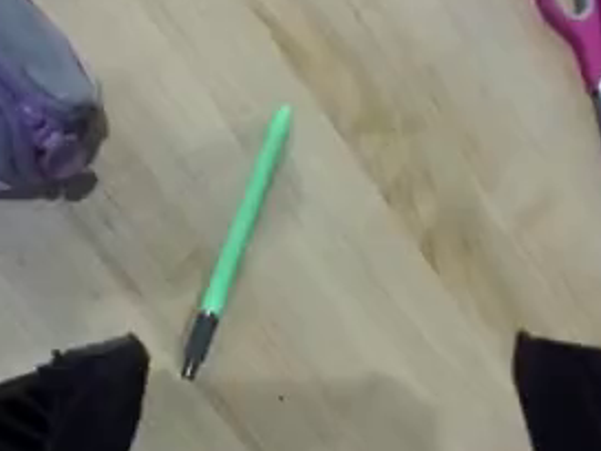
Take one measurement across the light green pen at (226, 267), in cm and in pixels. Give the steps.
Physical size ≈ 14.4 cm
Endpoints: (186, 376), (286, 107)
Apparent size = √((286 − 186)² + (376 − 107)²) = 287 px
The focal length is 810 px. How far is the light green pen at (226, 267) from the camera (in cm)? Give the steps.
Depth = focal length × physical size ÷ apparent size = 810 × 14.4 ÷ 287 = 40.6 cm
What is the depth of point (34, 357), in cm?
37.5
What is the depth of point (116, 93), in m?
0.39
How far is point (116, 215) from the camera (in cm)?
38.7
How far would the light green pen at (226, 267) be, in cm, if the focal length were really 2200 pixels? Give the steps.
Depth = focal length × physical size ÷ apparent size = 2200 × 14.4 ÷ 287 = 110.4 cm
